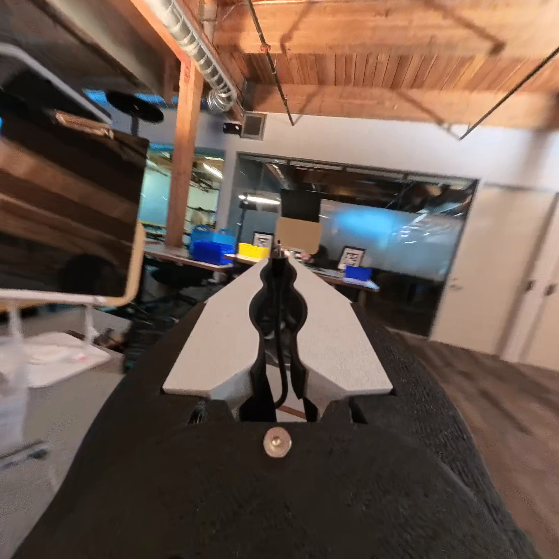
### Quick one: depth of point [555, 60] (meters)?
2.44 m

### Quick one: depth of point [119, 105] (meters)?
1.91 m

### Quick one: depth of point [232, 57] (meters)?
3.27 m

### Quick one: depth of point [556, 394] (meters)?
2.59 m

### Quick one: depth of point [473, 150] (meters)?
3.23 m

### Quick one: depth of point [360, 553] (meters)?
0.04 m

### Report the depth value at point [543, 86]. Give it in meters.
2.79 m

